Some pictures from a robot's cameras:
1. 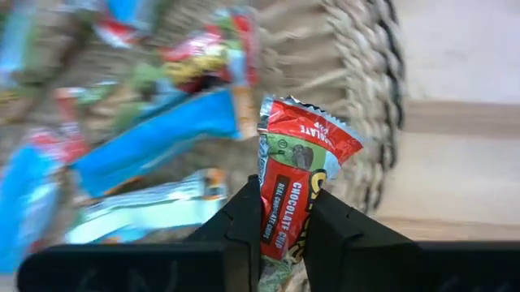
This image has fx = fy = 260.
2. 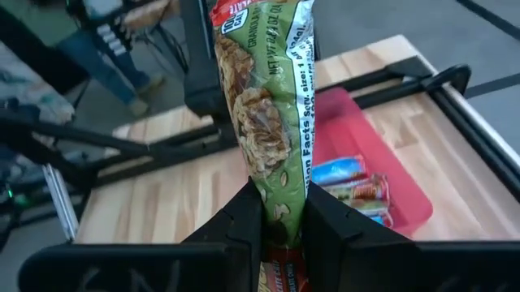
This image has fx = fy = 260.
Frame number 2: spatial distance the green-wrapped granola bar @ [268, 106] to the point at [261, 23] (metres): 0.025
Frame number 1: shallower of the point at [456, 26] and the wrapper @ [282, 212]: wrapper @ [282, 212]
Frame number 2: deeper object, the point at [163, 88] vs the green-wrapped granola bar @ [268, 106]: point at [163, 88]
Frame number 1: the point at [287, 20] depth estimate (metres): 0.140
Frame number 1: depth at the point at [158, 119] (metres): 0.139
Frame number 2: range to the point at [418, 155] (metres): 0.404
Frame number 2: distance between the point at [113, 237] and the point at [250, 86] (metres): 0.529
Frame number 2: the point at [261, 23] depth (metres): 0.080
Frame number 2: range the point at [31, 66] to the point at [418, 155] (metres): 3.440
